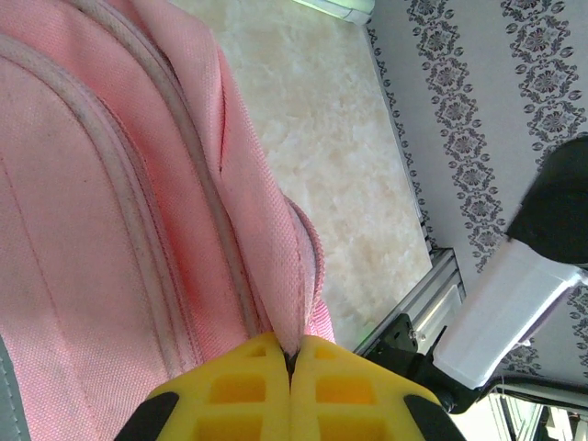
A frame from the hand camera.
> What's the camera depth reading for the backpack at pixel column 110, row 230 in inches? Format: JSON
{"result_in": 4.5}
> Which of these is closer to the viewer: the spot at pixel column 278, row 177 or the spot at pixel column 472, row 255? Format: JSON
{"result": "spot at pixel column 278, row 177"}
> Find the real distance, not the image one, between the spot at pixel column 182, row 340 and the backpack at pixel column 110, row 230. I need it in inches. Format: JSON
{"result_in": 1.6}
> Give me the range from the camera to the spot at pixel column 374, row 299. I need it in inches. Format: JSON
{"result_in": 21.1}
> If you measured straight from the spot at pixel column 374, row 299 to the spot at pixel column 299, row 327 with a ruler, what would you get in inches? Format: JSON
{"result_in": 18.8}
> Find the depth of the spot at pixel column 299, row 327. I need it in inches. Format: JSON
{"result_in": 3.3}
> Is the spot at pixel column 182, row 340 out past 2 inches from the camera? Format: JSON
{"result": true}
